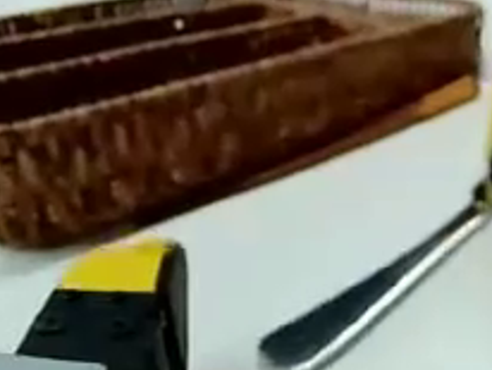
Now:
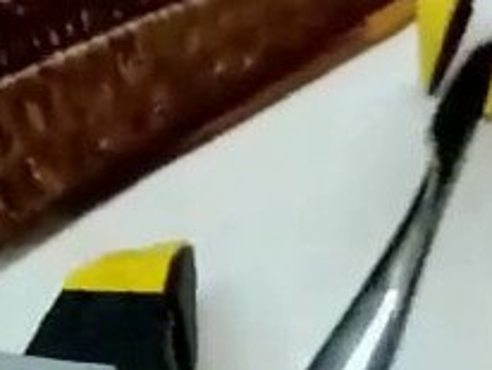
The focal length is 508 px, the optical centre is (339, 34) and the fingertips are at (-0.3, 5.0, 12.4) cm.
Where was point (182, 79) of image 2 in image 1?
[250, 133]
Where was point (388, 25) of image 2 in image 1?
[441, 103]
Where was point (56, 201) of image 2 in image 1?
[126, 215]
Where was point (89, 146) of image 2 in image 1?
[163, 175]
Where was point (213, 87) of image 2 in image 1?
[278, 145]
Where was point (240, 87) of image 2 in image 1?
[301, 147]
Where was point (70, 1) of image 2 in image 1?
[159, 63]
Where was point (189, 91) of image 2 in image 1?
[256, 145]
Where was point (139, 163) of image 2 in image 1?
[201, 195]
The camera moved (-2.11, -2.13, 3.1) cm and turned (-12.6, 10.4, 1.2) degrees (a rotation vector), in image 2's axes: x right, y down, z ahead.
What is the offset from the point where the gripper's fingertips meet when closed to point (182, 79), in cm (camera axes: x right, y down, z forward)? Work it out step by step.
Same point in image 1: (250, 133)
Lens distortion: small
Without the rotation = (250, 133) rotated by (12.6, -10.4, -1.2) degrees = (154, 25)
Parallax in y = 25 - 79 = -54 px
Pixels from centre = 25 - 34 = -9 px
Depth = (focal length × move down - pixels from centre × move ahead) / parallax = (508 × (-2.13) - (-9) × 3.1) / (-54) = (-1082.04 - (-27.9)) / (-54) = -1054.14 / (-54) = 19.5 cm
Right of the camera ≈ -6.2 cm
Down from the camera ≈ 1.8 cm
From the fingertips = (right, down, depth) - fingertips = (-6.2, 1.8, 19.5) - (-0.3, 5.0, 12.4) = (-5.9, -3.2, 7.1) cm
Between the fingers? no
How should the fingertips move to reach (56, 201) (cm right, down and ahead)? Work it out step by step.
Same point in image 1: (126, 215)
Lens distortion: significant, but it mostly cancels in the depth
Without the rotation = (126, 215) rotated by (12.6, -10.4, -1.2) degrees = (26, 113)
Parallax in y = 113 - 201 = -88 px
Pixels from centre = 113 - 34 = 79 px
Depth = (focal length × move down - pixels from centre × move ahead) / parallax = (508 × (-2.13) - 79 × 3.1) / (-88) = (-1082.04 - 244.9) / (-88) = -1326.94 / (-88) = 15.1 cm
Right of the camera ≈ -10.0 cm
Down from the camera ≈ 5.8 cm
From the fingertips = (right, down, depth) - fingertips = (-10.0, 5.8, 15.1) - (-0.3, 5.0, 12.4) = (-9.7, 0.8, 2.7) cm
Between the fingers? no
